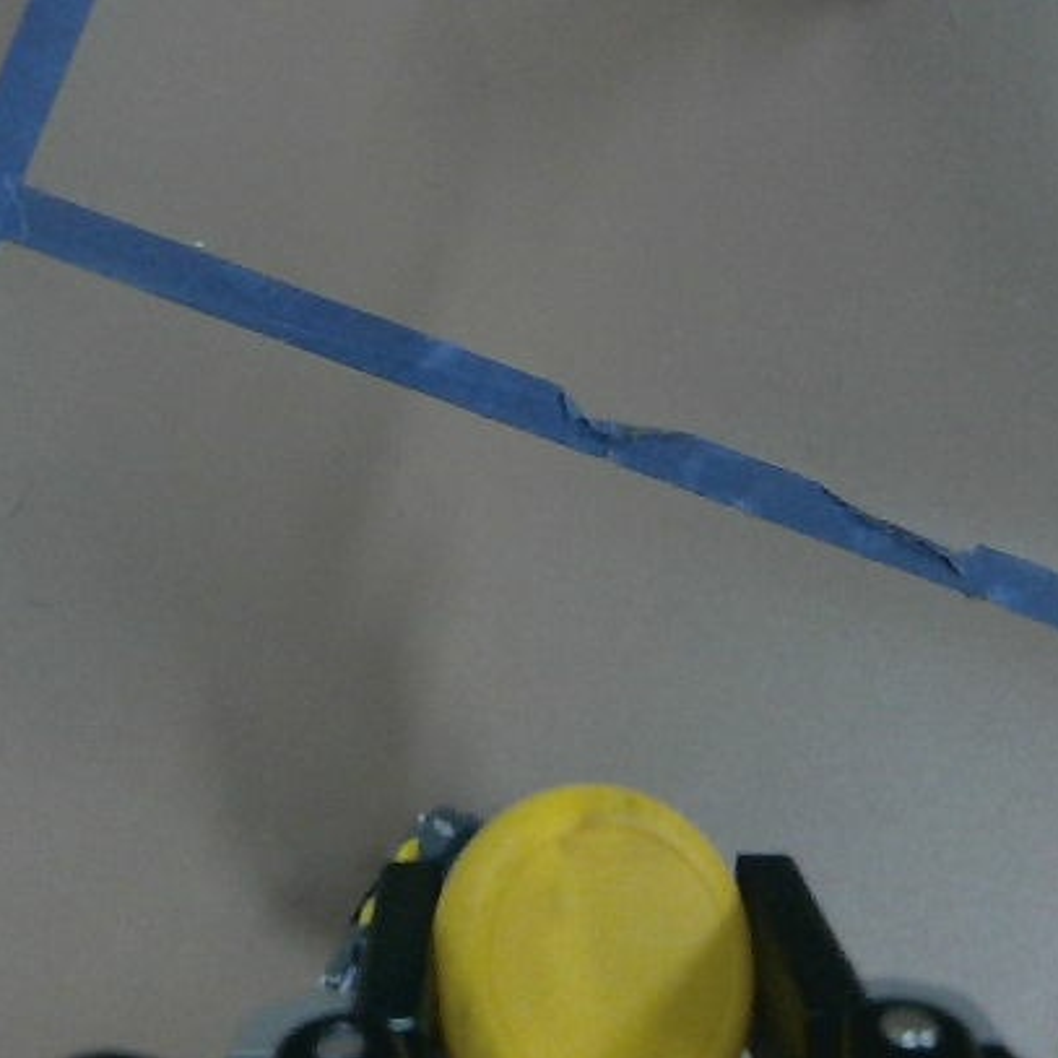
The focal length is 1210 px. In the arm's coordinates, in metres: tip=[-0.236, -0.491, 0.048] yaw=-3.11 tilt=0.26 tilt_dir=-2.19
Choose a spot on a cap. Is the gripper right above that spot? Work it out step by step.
Cap: at (591, 981)
Where the gripper would land: (587, 935)
Gap right in the image ~ -0.005 m
Gap up in the image ~ 0.001 m
Image right, in the arm's axes = (cos(yaw), sin(yaw)) = (cos(-3.11), sin(-3.11)) = (-1.000, -0.032)
Image up, in the arm's axes = (-sin(yaw), cos(yaw)) = (0.032, -1.000)
Move = gap right * image right + gap up * image up = -0.005 * (-1.000, -0.032) + 0.001 * (0.032, -1.000) = (0.005, -0.001) m
Target = tip + move = (-0.236, -0.491) + (0.005, -0.001) = (-0.231, -0.492) m
Length of the move = sqrt(0.005**2 + (-0.001)**2) = 0.005 m
Lined up (within 0.02 m)? 0.005 < 0.02, so yes
